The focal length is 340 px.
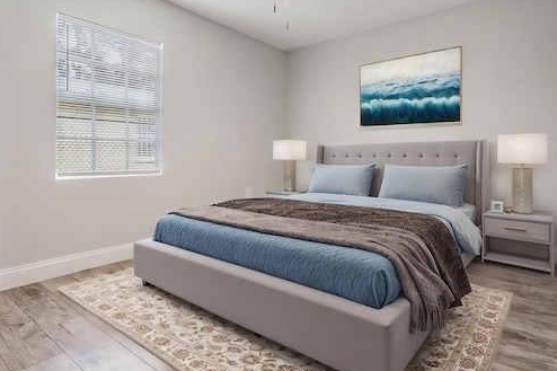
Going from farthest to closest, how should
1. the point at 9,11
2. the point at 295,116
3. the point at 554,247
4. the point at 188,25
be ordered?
1. the point at 295,116
2. the point at 188,25
3. the point at 554,247
4. the point at 9,11

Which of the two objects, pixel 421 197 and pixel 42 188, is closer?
pixel 42 188

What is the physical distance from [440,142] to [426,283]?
2379 millimetres

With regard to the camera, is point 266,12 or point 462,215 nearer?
point 462,215

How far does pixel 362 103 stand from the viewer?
4308 mm

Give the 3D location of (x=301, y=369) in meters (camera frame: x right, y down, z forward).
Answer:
(0.11, 0.86, 1.67)

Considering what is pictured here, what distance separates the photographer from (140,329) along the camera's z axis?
199 centimetres

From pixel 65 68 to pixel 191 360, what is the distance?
2.56 m

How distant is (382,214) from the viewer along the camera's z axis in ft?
8.49

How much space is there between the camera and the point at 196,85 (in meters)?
3.84

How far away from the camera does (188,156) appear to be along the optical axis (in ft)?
12.5

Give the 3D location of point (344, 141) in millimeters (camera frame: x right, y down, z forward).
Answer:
(870, -592, 4527)

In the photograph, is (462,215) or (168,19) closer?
(462,215)

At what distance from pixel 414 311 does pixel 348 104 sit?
3335mm

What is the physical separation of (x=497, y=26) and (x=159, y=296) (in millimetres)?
3972

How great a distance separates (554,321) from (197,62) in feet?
12.5

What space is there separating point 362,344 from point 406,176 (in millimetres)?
2319

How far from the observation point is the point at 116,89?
3.17 metres

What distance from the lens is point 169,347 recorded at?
1820 mm

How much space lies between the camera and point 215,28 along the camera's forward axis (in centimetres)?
401

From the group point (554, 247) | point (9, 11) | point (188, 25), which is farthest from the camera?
point (188, 25)

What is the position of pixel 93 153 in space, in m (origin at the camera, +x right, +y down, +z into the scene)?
(-1.70, -0.29, 3.04)

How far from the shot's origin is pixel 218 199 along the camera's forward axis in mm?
4195
